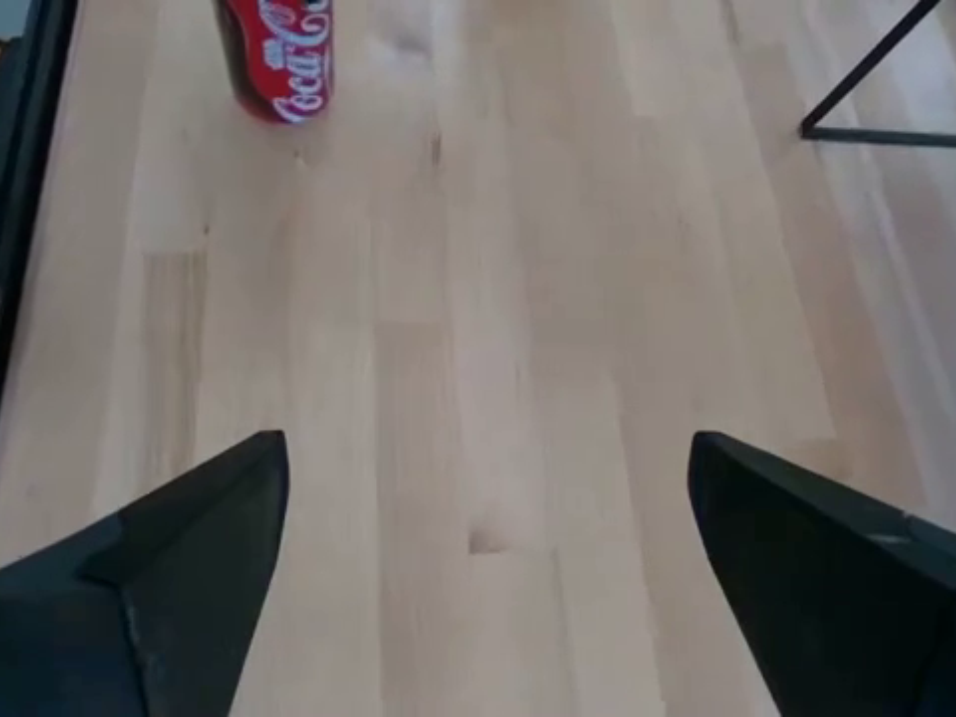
In the direction the gripper is pointing, how far off is the red cola can?
(A) 27.8 cm
(B) 16.5 cm
Answer:
(A)
Need to align with the red cola can: what's my horizontal and vertical correction?
(A) 9.2 cm left and 9.8 cm down
(B) 9.2 cm right and 9.8 cm down
(C) 9.2 cm right and 9.8 cm up
(D) 9.2 cm left and 9.8 cm up
Answer:
(D)
